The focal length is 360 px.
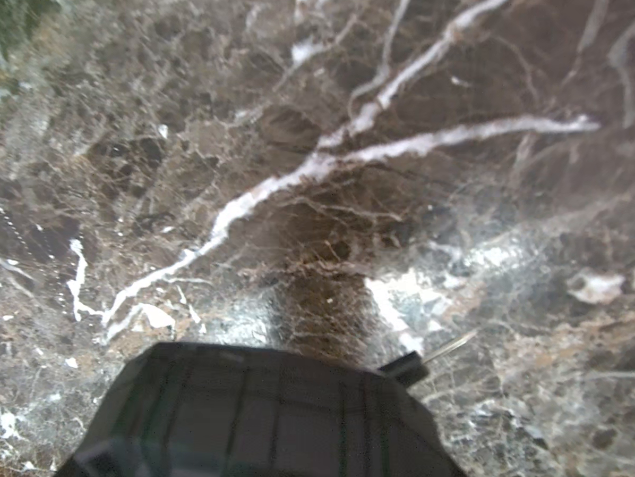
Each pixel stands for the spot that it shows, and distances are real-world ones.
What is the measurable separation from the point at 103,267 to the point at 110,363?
0.057 meters

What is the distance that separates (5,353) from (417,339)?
243 millimetres

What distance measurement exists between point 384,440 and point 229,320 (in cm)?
12.0

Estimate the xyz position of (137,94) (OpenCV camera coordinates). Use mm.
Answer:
(-79, -59, 144)

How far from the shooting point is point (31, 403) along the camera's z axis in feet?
0.680

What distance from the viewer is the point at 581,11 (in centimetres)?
12.7

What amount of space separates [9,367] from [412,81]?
273 millimetres

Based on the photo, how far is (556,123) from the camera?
0.137 m

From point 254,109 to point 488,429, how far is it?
0.166m

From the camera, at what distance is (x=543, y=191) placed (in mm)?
144

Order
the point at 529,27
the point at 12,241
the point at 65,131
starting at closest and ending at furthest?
the point at 529,27 < the point at 65,131 < the point at 12,241

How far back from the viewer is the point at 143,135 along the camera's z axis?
0.488 feet

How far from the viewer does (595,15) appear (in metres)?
0.127

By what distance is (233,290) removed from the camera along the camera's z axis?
0.168 metres

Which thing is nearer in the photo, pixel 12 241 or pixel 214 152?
pixel 214 152

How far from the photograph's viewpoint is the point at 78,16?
13.5cm

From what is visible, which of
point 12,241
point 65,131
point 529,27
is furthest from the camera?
point 12,241

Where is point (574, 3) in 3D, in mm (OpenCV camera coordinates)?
(79, -69, 126)

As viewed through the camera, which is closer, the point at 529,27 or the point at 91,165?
the point at 529,27

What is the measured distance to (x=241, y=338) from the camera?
17.6cm

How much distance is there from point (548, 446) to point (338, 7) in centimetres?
19.0

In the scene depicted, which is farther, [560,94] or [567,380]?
[567,380]

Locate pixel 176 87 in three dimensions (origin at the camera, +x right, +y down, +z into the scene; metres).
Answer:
(-0.061, -0.060, 0.142)
